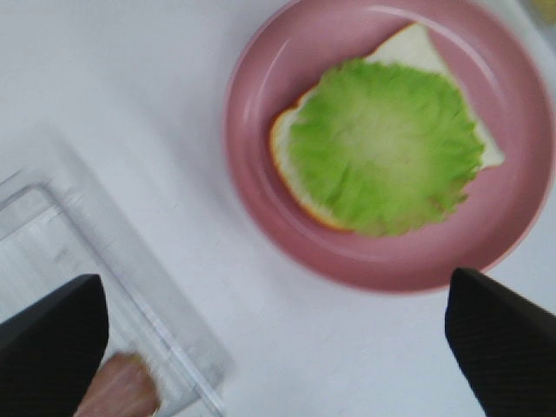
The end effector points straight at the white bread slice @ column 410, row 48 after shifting 88 millimetres right and 59 millimetres up.
